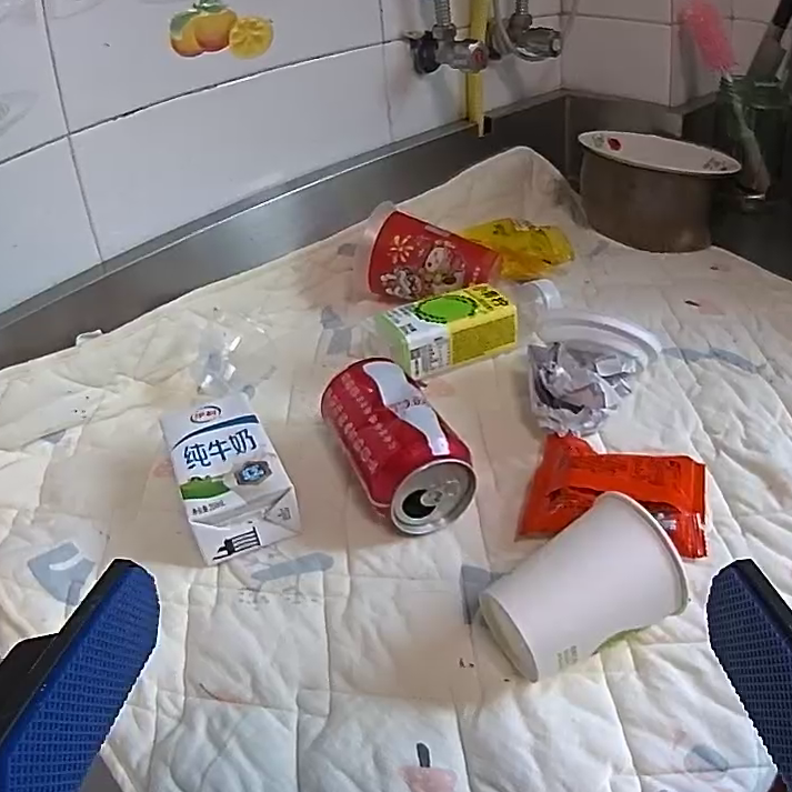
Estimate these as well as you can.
<question>In a Ken Burns effect going from the red soda can near [417, 475] to the orange snack wrapper near [571, 475], does the view drift left or right?</question>
<answer>right</answer>
<question>Would cropping away the left half of this picture keep the orange snack wrapper near [571, 475] in view?</question>
<answer>yes</answer>
<question>Suppose each object is pasted where the other one was. Is the white paper cup near [608, 575] now to the left or right of the red soda can near [417, 475]?</question>
<answer>left</answer>
<question>If this image were split down the middle into two tiles, which tile would hold the white paper cup near [608, 575], right or left?</question>
<answer>right</answer>
